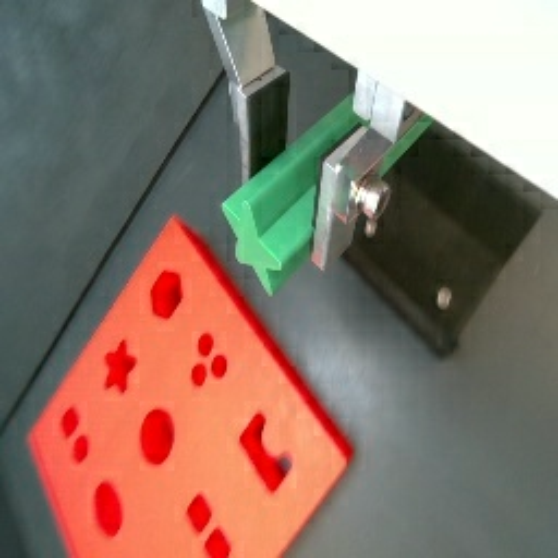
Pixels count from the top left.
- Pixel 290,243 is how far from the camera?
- 13.7 centimetres
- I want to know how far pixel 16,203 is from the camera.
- 36.8 centimetres
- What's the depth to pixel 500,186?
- 25.2 centimetres
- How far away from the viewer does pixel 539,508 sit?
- 24.3 centimetres
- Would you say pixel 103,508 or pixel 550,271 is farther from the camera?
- pixel 103,508
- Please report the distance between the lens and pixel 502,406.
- 26.0 centimetres
